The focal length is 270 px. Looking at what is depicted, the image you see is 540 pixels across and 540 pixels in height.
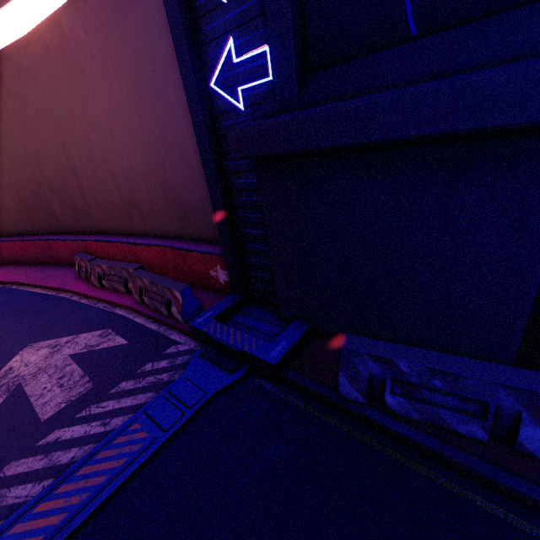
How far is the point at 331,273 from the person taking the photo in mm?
4699

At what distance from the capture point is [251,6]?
13.0 ft

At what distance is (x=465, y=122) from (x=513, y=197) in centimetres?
97

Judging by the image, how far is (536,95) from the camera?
2266mm

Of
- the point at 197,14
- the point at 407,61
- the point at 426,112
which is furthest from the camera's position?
the point at 197,14

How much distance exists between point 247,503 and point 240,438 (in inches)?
32.2

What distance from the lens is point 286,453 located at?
372cm

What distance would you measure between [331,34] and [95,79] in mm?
7297

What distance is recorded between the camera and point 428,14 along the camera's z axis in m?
2.95

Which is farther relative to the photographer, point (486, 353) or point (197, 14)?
point (197, 14)

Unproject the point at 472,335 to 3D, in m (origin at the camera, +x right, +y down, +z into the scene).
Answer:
(2.76, 0.89, 3.69)

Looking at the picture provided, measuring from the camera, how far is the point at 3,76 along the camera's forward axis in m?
9.23

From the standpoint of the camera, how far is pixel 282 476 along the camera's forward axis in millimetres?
3475

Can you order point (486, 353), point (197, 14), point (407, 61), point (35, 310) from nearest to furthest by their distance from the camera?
point (407, 61), point (486, 353), point (197, 14), point (35, 310)

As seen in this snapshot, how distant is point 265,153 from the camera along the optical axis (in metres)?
4.15

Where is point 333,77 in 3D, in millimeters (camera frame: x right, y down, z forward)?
(854, -2586, 3621)

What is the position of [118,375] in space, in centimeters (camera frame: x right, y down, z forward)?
(-313, 217, 558)

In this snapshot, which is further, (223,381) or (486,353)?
(223,381)

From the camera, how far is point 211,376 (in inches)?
198

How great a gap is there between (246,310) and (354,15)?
5555mm

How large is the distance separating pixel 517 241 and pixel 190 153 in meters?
6.71

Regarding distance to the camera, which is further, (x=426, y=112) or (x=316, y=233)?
(x=316, y=233)

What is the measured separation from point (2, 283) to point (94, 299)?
20.5ft
